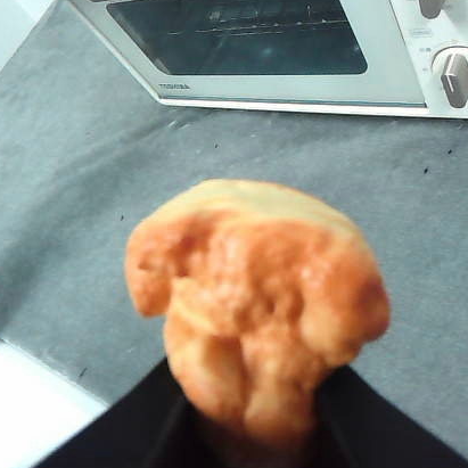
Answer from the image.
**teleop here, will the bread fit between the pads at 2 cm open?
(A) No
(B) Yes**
A

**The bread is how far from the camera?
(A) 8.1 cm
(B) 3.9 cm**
A

